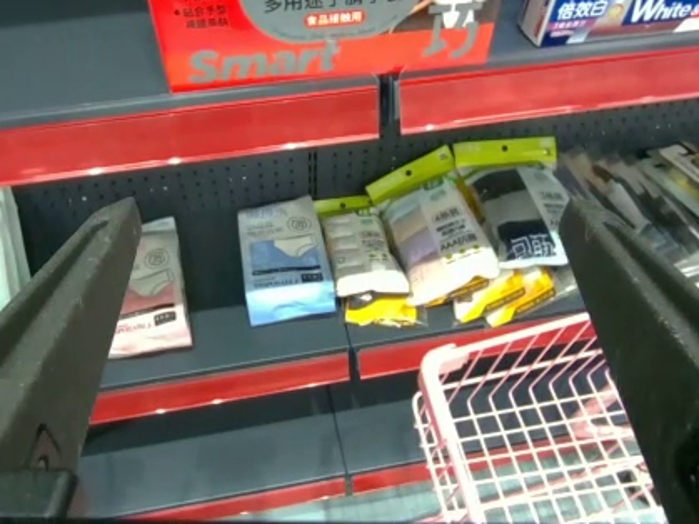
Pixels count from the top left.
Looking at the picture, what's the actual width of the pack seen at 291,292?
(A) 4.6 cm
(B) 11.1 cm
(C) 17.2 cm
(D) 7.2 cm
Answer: B
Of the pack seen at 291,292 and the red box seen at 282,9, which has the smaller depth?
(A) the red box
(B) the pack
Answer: A
